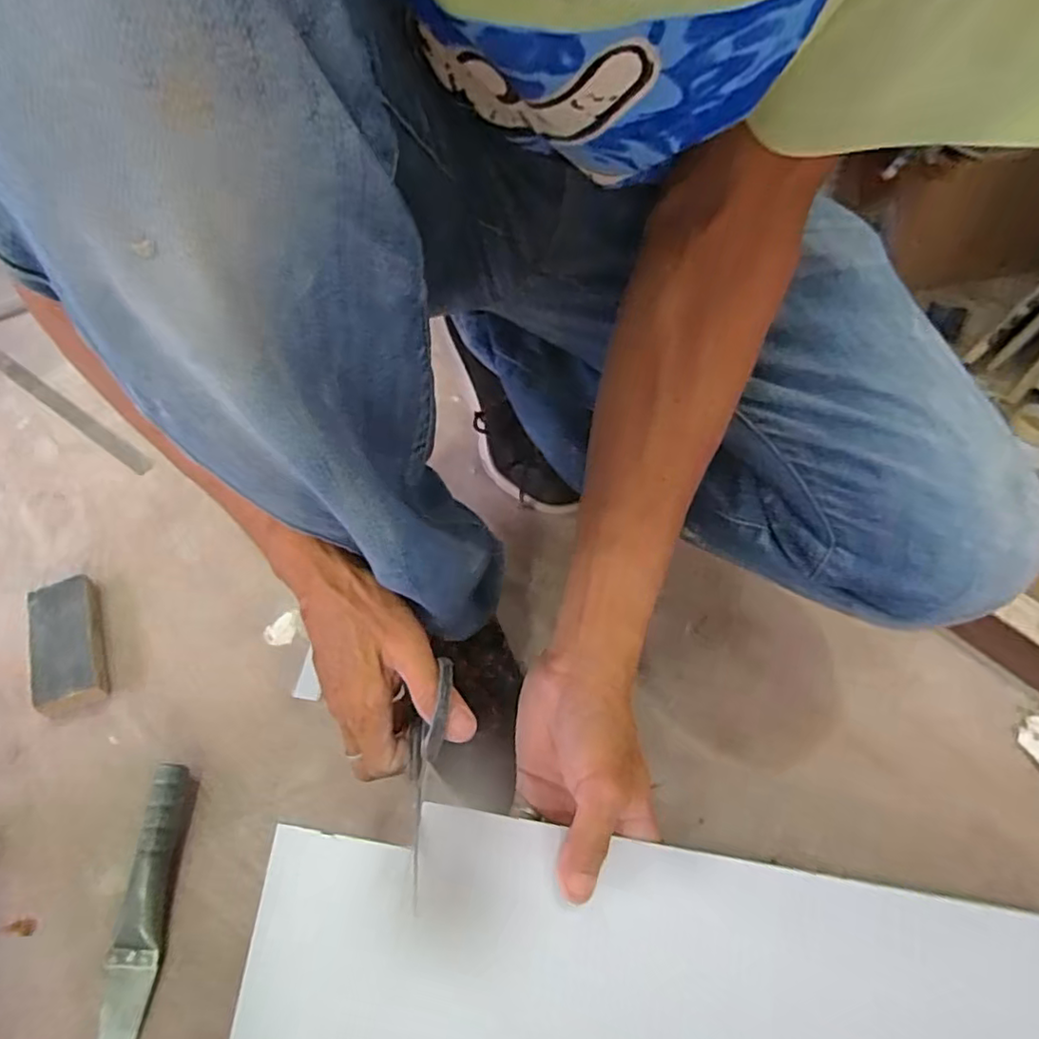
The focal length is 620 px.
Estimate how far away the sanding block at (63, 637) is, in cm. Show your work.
Edge pixels: (61, 580), (75, 713)
Actual span ≈ 11.8 cm
Span in the image = sqrt((75 - 61)^2 + (713 - 580)^2) = 134 px
Distance from the camera = focal length * actual span / span in the image = 620 * 11.8 / 134 = 54.6 cm
